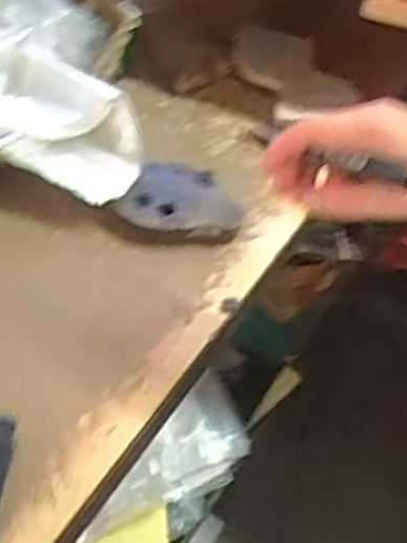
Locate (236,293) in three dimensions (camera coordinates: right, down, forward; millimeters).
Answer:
(26, 18, 658)

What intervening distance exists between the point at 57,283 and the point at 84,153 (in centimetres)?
12.4

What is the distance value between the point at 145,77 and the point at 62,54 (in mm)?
92

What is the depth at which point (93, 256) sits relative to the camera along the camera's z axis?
682mm

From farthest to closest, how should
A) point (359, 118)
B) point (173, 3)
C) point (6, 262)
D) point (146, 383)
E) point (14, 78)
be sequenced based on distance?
1. point (173, 3)
2. point (14, 78)
3. point (6, 262)
4. point (146, 383)
5. point (359, 118)

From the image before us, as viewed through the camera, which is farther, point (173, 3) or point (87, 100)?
point (173, 3)

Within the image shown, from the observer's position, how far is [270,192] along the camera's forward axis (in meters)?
0.720

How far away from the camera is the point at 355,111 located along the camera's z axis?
47.5 centimetres

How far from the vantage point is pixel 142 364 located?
612mm

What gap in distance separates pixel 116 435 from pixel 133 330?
94mm

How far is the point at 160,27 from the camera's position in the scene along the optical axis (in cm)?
85.3

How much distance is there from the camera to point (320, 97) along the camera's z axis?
2.661ft

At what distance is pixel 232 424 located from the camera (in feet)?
3.536

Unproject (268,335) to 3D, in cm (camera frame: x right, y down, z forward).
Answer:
(9.6, 9.7, 120.6)

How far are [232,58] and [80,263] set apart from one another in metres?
0.300

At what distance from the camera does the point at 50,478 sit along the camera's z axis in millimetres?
549

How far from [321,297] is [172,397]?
0.661 meters

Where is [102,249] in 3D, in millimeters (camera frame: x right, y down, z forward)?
(-89, -19, 685)

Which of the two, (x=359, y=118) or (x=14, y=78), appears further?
(x=14, y=78)

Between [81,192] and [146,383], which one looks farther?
[81,192]

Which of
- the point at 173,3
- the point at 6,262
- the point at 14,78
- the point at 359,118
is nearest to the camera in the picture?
the point at 359,118

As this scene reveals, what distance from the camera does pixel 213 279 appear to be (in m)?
0.663

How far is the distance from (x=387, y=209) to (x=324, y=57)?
418 mm
